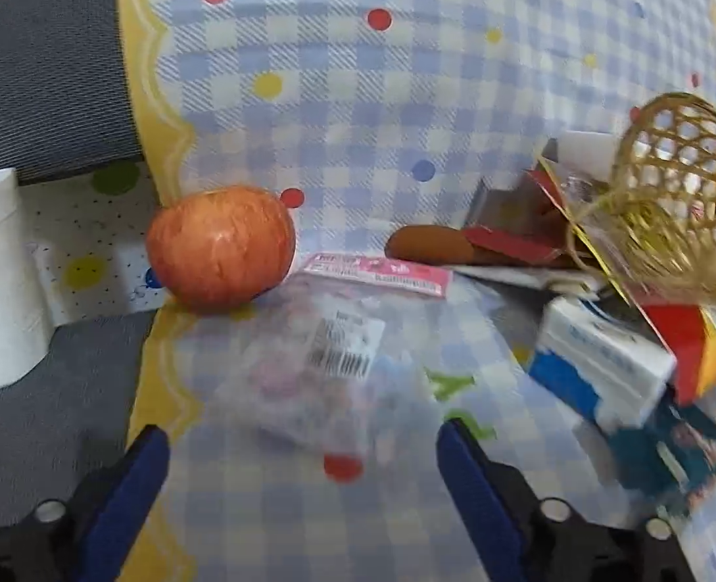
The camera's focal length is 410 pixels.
The apple near (221, 247) appears at a camera distance of 18.8 cm.
From the viewpoint of this photo, pixel (517, 363) is 19.5 cm away.
The distance between the lens and pixel (101, 544) is 5.7 cm.
Measured from the camera, the farther of pixel (413, 287) and pixel (156, 272) is pixel (413, 287).
Measured from the camera, pixel (233, 461) is 15.2 cm away.
